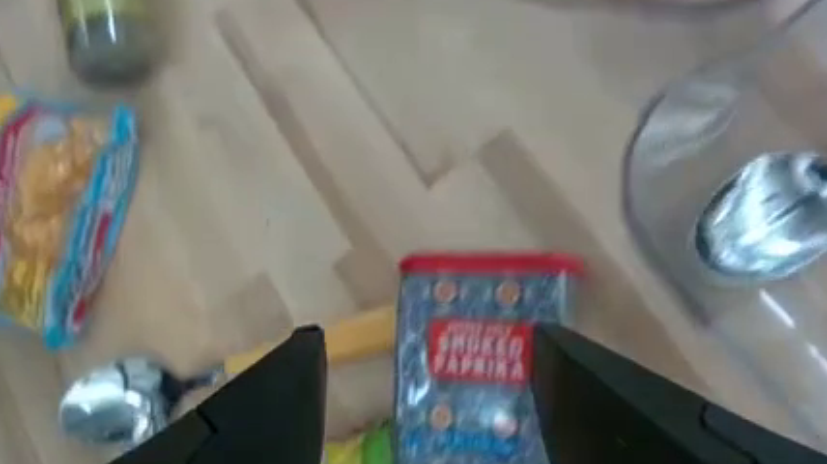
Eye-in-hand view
> If the jaws kept going straight ahead, would they pass within 33 mm of the red smoked paprika tin at pixel (474, 399)? Answer yes or no.
no
> Still short of the red smoked paprika tin at pixel (474, 399) after the jaws advance 200 mm straight ahead? Answer yes or no.
no
